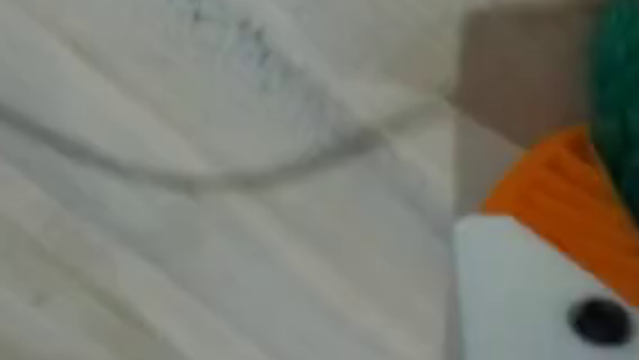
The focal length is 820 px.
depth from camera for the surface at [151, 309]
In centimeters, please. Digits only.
27.4
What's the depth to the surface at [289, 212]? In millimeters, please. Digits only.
235
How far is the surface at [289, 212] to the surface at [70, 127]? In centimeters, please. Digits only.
6.3
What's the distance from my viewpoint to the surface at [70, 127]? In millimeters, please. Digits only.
233
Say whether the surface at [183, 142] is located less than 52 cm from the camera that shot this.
Yep.
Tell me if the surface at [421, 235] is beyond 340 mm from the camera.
Nope.
